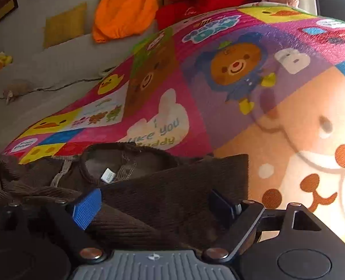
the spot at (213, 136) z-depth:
28.4 centimeters.
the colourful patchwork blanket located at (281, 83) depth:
22.3 centimeters.
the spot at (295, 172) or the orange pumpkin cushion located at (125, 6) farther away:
The orange pumpkin cushion located at (125, 6).
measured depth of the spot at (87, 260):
5.2 centimeters.
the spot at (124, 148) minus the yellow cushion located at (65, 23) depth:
-82.8 centimeters.
